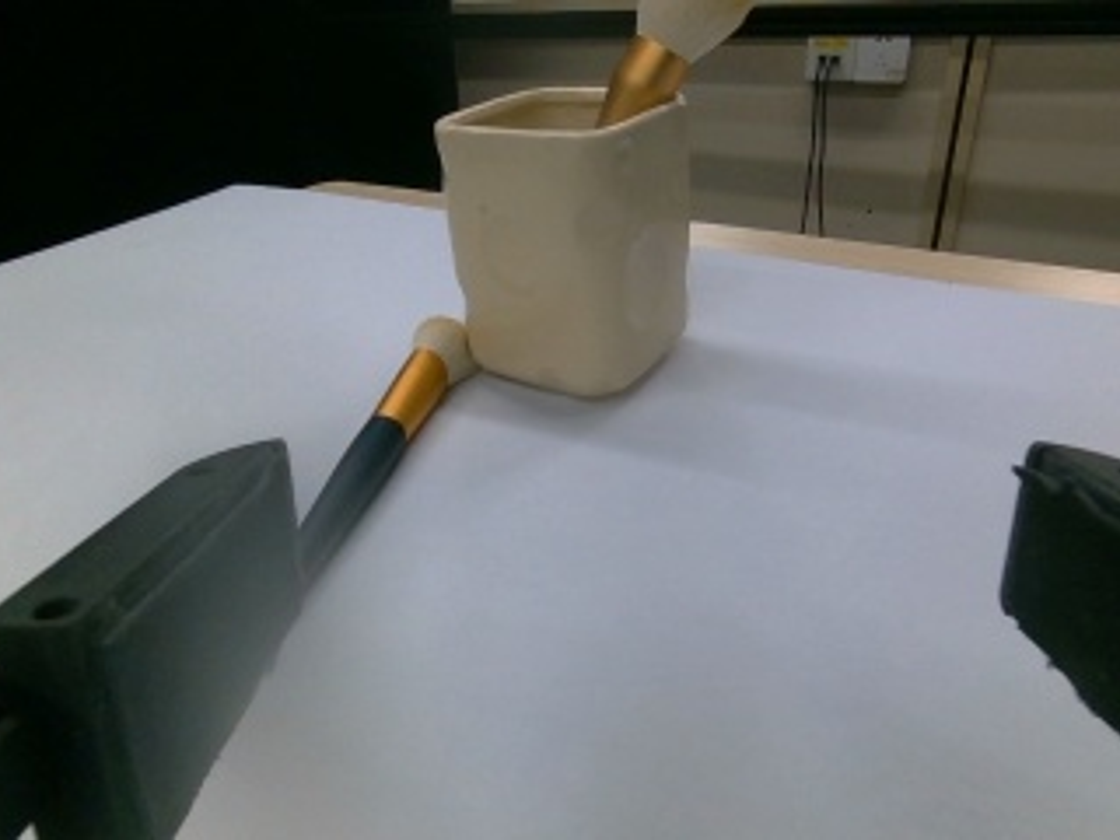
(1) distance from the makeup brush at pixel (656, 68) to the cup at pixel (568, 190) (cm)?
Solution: Around 6.4 cm, point to point.
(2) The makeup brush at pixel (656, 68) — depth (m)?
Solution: It's roughly 0.283 m from the lens.
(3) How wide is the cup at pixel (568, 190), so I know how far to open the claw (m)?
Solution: The cup at pixel (568, 190): about 0.096 m.
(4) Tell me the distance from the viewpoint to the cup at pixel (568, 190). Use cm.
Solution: The cup at pixel (568, 190) sits about 26.4 cm away.
